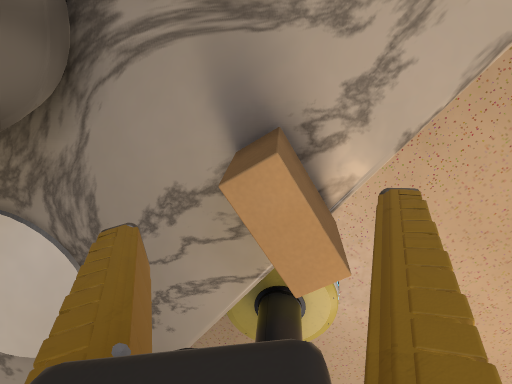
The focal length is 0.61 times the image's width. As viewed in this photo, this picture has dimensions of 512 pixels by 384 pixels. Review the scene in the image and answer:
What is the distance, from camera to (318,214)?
0.274 metres

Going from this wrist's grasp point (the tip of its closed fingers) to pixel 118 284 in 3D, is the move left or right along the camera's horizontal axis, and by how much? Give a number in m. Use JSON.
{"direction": "left", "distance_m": 0.049}

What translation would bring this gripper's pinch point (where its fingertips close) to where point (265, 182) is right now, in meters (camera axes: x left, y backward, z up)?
(-0.006, -0.083, 0.027)

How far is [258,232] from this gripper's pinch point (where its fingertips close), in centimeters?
10.2

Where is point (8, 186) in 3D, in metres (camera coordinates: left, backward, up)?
(0.304, -0.390, 0.007)

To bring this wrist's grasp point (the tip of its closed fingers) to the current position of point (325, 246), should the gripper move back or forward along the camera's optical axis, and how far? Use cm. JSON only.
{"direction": "forward", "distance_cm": 10.1}

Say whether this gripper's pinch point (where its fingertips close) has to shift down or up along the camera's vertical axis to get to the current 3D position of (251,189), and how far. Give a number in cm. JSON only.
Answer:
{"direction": "up", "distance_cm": 2.2}

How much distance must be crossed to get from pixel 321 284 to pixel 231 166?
13.4cm

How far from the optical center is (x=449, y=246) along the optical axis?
1.365 meters

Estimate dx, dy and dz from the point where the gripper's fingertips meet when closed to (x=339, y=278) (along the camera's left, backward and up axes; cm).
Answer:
(-7.2, -11.2, -5.6)

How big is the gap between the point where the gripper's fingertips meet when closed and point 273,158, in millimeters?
89

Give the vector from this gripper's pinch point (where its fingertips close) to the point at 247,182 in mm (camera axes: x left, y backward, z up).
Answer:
(8, -85, 28)

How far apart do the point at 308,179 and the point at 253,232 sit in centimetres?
9.5

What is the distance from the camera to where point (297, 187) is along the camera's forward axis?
25.1cm

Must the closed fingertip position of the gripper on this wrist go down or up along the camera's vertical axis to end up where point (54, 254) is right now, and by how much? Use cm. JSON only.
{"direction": "down", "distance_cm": 6.1}

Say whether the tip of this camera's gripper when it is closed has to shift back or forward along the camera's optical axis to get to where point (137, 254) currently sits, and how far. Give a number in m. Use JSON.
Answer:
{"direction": "back", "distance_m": 0.032}

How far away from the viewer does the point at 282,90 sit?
0.319 meters

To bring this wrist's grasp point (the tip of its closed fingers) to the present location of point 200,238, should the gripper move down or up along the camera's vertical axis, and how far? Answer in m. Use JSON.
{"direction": "down", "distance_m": 0.038}

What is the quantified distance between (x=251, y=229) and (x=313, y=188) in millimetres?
96

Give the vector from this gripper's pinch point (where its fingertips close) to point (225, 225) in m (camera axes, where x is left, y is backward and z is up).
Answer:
(0.038, -0.217, -0.021)
